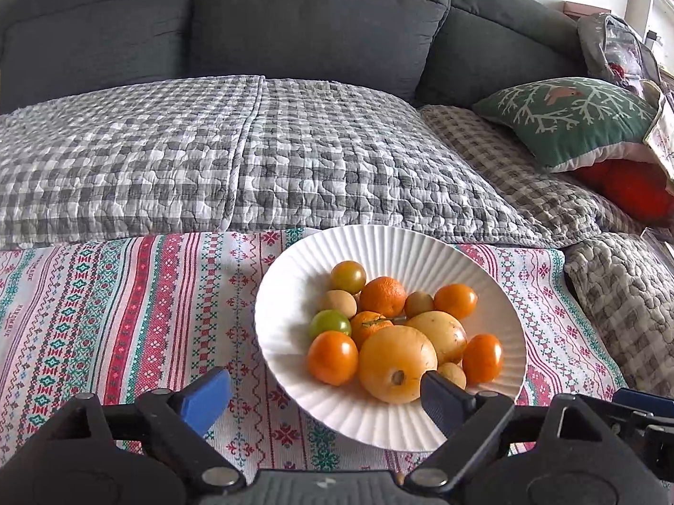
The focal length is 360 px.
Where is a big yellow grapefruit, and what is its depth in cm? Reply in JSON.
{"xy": [395, 363], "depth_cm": 20.8}
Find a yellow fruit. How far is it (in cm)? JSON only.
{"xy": [441, 330], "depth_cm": 24.0}
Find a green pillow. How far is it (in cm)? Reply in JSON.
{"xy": [568, 114], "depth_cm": 41.3}
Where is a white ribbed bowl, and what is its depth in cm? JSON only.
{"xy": [411, 252], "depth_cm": 32.1}
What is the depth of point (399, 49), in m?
0.650
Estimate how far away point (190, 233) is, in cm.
33.3
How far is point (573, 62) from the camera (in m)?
0.646
